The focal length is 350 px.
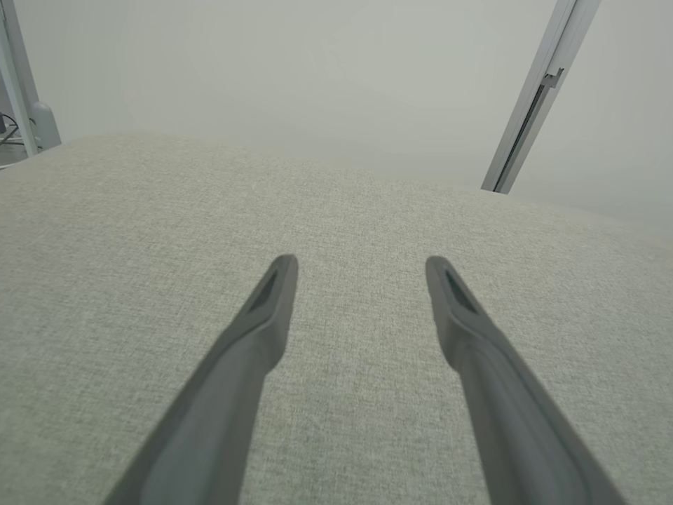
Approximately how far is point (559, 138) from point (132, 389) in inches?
30.52

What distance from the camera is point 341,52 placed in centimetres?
62.0

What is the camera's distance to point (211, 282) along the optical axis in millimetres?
229

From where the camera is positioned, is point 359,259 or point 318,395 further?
point 359,259

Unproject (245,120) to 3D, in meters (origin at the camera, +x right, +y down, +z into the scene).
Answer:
(-0.188, -0.275, 0.729)

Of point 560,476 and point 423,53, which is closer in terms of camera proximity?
point 560,476

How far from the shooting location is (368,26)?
588 millimetres

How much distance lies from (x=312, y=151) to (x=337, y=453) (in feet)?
2.177

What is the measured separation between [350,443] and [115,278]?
172 mm

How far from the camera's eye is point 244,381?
72mm

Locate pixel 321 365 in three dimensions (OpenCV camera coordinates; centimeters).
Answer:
(-0.8, 6.1, 18.9)

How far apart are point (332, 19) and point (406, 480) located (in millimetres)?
678

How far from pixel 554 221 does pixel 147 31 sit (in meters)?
0.774

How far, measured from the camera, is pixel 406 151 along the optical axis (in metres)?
0.705

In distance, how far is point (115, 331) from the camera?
19.4 centimetres

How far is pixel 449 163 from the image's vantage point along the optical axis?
0.704 m

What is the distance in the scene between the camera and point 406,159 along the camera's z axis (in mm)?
715

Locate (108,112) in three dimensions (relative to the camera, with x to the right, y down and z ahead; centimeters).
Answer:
(-49.4, -30.5, 77.4)

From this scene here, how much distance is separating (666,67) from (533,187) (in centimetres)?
30.9

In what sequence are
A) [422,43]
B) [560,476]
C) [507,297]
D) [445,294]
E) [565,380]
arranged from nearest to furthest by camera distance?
1. [560,476]
2. [445,294]
3. [565,380]
4. [507,297]
5. [422,43]

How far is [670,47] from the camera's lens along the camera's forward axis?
0.510m

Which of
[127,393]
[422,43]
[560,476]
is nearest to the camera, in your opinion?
[560,476]

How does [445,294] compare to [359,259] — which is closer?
[445,294]
